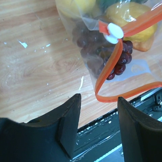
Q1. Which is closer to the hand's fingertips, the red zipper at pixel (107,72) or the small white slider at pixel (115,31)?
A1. the red zipper

